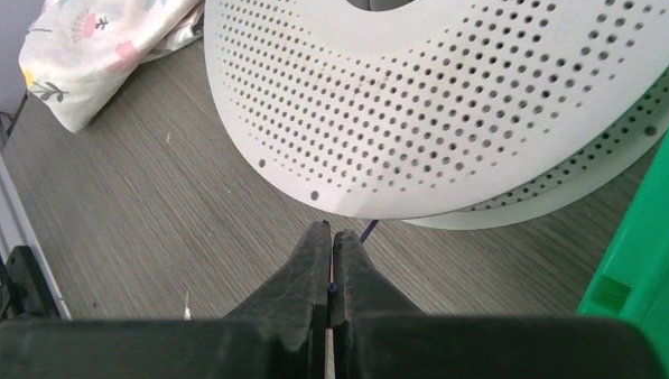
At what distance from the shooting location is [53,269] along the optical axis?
40.8cm

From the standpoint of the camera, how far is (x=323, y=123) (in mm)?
172

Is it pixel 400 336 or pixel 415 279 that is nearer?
pixel 400 336

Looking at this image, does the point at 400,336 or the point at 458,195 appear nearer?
the point at 400,336

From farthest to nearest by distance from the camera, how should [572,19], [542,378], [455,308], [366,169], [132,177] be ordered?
[132,177] → [455,308] → [366,169] → [572,19] → [542,378]

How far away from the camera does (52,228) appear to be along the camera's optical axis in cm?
41.7

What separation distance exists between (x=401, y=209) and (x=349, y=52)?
0.059 meters

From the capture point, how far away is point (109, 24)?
33.5 cm

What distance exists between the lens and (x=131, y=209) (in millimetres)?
352

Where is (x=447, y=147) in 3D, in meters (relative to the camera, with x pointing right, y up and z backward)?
(0.034, 0.013, -0.145)

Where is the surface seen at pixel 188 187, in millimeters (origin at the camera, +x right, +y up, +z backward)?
(-94, 1, -317)

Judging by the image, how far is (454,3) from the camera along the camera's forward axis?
148 millimetres

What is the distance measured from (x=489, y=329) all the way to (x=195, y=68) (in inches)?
12.75

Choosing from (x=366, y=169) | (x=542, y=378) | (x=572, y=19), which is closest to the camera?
(x=542, y=378)

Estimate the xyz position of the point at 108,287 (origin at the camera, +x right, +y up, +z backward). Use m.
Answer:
(-0.165, -0.072, -0.357)

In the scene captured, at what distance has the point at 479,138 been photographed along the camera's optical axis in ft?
0.458

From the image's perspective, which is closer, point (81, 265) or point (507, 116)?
point (507, 116)

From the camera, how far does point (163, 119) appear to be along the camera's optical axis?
0.342m

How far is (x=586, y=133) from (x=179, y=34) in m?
0.273

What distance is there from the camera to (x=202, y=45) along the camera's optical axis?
32.7 centimetres

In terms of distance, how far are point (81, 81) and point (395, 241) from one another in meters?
0.255

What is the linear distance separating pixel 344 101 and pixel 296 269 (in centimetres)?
7.8

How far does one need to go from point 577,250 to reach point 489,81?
8.3 centimetres
